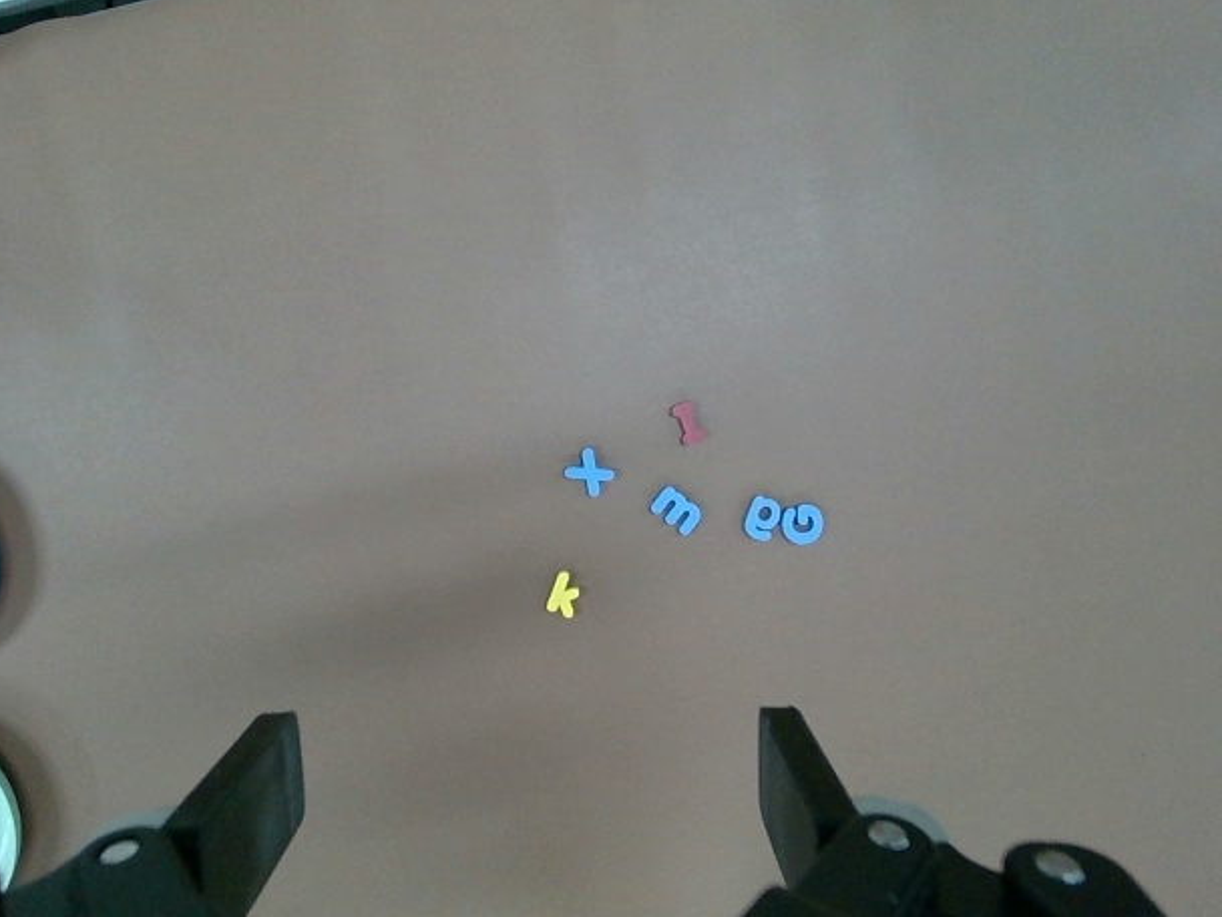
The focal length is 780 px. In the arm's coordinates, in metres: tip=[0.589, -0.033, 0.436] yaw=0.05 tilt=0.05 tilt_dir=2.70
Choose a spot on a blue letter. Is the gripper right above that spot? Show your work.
Blue letter: at (680, 513)
Going straight down, the gripper lands at: (589, 463)
Error right in the picture ≈ 0.069 m
Error up in the picture ≈ -0.040 m
Picture right, in the arm's axes = (cos(yaw), sin(yaw)) = (cos(0.05), sin(0.05)) = (0.999, 0.050)
Picture up, in the arm's axes = (-sin(yaw), cos(yaw)) = (-0.050, 0.999)
Move = error right × picture right + error up × picture up = 0.069 × (0.999, 0.050) + (-0.040) × (-0.050, 0.999) = (0.071, -0.037) m
New position = tip + move = (0.589, -0.033) + (0.071, -0.037) = (0.660, -0.070) m
Distance to move = √(0.071² + (-0.037)²) = 0.080 m
Lined up (within 0.02 m)? 0.080 ≥ 0.02, so no
